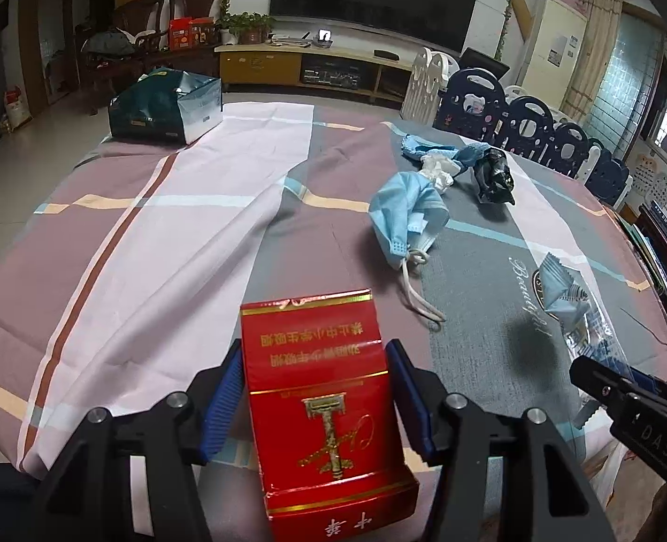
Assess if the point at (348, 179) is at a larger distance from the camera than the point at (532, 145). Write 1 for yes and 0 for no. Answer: 0
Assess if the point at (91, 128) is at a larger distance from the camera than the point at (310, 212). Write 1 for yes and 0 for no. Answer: 1
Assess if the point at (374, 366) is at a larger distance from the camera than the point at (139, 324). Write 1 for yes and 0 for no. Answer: 0
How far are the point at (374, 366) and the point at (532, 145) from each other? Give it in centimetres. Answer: 181.4 centimeters.
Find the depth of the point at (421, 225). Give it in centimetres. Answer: 20.8 centimeters.
